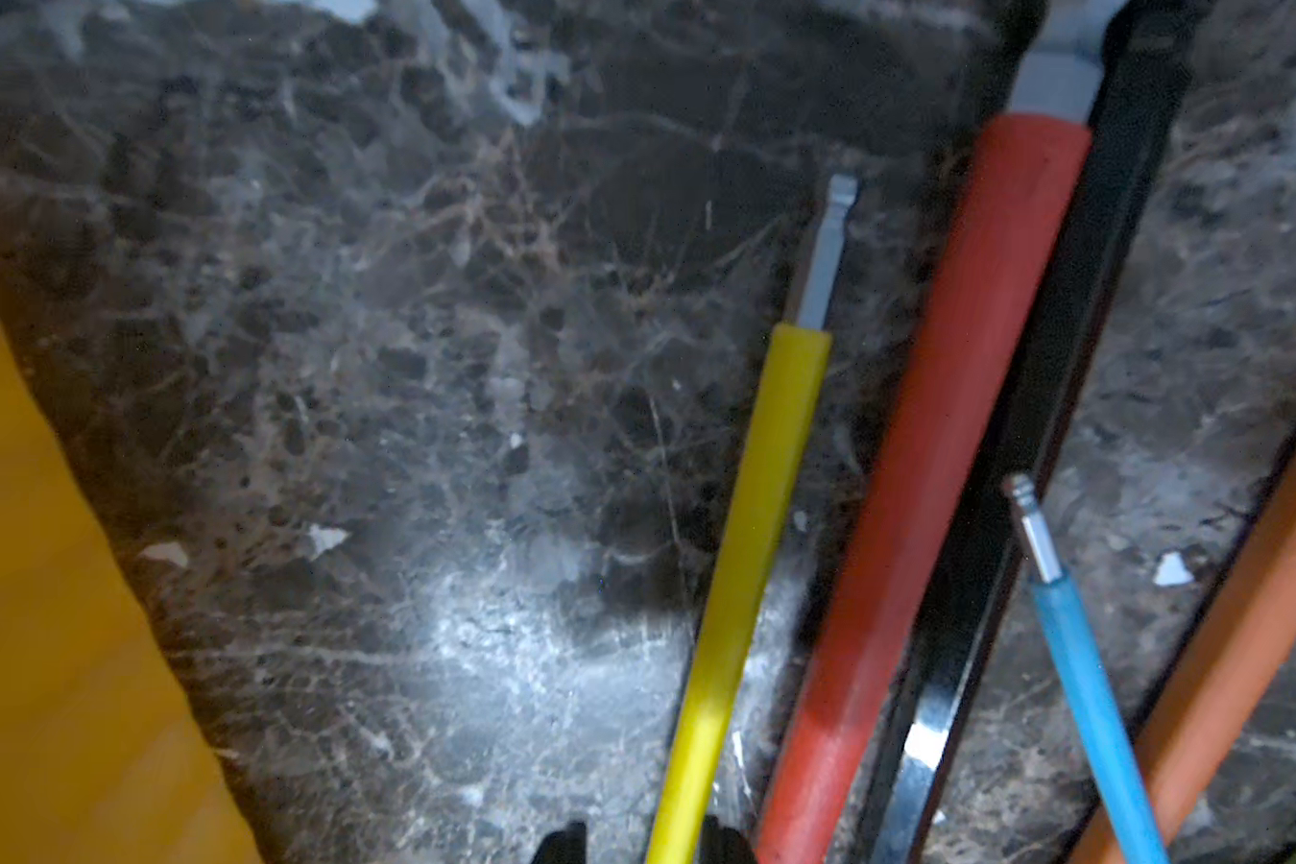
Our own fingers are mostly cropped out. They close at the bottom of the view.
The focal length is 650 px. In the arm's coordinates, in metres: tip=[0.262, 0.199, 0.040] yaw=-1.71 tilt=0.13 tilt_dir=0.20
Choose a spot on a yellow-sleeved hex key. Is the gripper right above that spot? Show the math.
Yellow-sleeved hex key: pixel (731, 610)
Spot straight below the gripper: (645, 702)
Error right in the image ~ 0.014 m
Error up in the image ~ 0.023 m
Image right, in the arm's axes = (cos(yaw), sin(yaw)) = (cos(-1.71), sin(-1.71)) = (-0.139, -0.990)
Image up, in the arm's axes = (-sin(yaw), cos(yaw)) = (0.990, -0.139)
Move = error right * image right + error up * image up = 0.014 * (-0.139, -0.990) + 0.023 * (0.990, -0.139) = (0.021, -0.017) m
Target = tip + move = (0.262, 0.199) + (0.021, -0.017) = (0.283, 0.182) m
Length of the move = sqrt(0.021**2 + (-0.017)**2) = 0.027 m
Lined up (within 0.02 m)? 0.027 >= 0.02, so no
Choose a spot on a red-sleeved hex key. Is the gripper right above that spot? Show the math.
Red-sleeved hex key: pixel (918, 490)
Spot straight below the gripper: (645, 702)
Error right in the image ~ 0.042 m
Error up in the image ~ 0.044 m
Image right, in the arm's axes = (cos(yaw), sin(yaw)) = (cos(-1.71), sin(-1.71)) = (-0.139, -0.990)
Image up, in the arm's axes = (-sin(yaw), cos(yaw)) = (0.990, -0.139)
Move = error right * image right + error up * image up = 0.042 * (-0.139, -0.990) + 0.044 * (0.990, -0.139) = (0.038, -0.048) m
Target = tip + move = (0.262, 0.199) + (0.038, -0.048) = (0.300, 0.151) m
Length of the move = sqrt(0.038**2 + (-0.048)**2) = 0.061 m
Lined up (within 0.02 m)? 0.061 >= 0.02, so no
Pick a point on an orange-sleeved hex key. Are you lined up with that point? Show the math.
Orange-sleeved hex key: pixel (1277, 591)
Spot straight below the gripper: (645, 702)
Error right in the image ~ 0.103 m
Error up in the image ~ 0.029 m
Image right, in the arm's axes = (cos(yaw), sin(yaw)) = (cos(-1.71), sin(-1.71)) = (-0.139, -0.990)
Image up, in the arm's axes = (-sin(yaw), cos(yaw)) = (0.990, -0.139)
Move = error right * image right + error up * image up = 0.103 * (-0.139, -0.990) + 0.029 * (0.990, -0.139) = (0.014, -0.106) m
Target = tip + move = (0.262, 0.199) + (0.014, -0.106) = (0.276, 0.093) m
Length of the move = sqrt(0.014**2 + (-0.106)**2) = 0.107 m
Lined up (within 0.02 m)? 0.107 >= 0.02, so no
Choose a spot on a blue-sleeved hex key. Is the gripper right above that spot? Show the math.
Blue-sleeved hex key: pixel (1108, 720)
Spot straight below the gripper: (645, 702)
Error right in the image ~ 0.076 m
Error up in the image ~ 0.010 m (measured in the arm's xy plane; from this camera angle, the point appears below the landing spot)
Image right, in the arm's axes = (cos(yaw), sin(yaw)) = (cos(-1.71), sin(-1.71)) = (-0.139, -0.990)
Image up, in the arm's axes = (-sin(yaw), cos(yaw)) = (0.990, -0.139)
Move = error right * image right + error up * image up = 0.076 * (-0.139, -0.990) + 0.010 * (0.990, -0.139) = (-0.001, -0.077) m
Target = tip + move = (0.262, 0.199) + (-0.001, -0.077) = (0.261, 0.122) m
Length of the move = sqrt((-0.001)**2 + (-0.077)**2) = 0.077 m
Lined up (within 0.02 m)? 0.077 >= 0.02, so no
